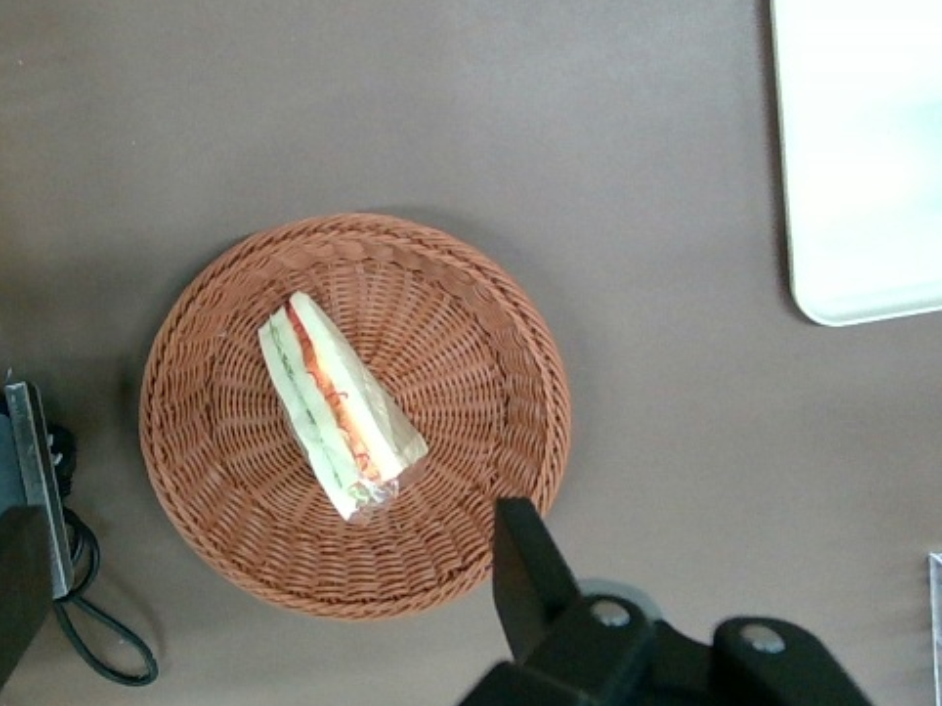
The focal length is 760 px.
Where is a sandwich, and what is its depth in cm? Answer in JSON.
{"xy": [337, 409], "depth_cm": 46.5}
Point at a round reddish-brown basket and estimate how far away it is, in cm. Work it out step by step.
Pixel: (487, 347)
Endpoints: (213, 566), (491, 261)
Apparent size = √((491 - 213)² + (566 - 261)²) = 413 px
Physical size ≈ 28.7 cm
Distance from the camera = focal length · physical size / apparent size = 760 · 28.7 / 413 = 52.8 cm
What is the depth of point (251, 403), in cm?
55.0
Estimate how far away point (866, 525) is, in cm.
57.7
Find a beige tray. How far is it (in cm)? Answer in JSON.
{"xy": [901, 130], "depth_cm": 52.0}
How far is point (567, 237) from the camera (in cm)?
54.0
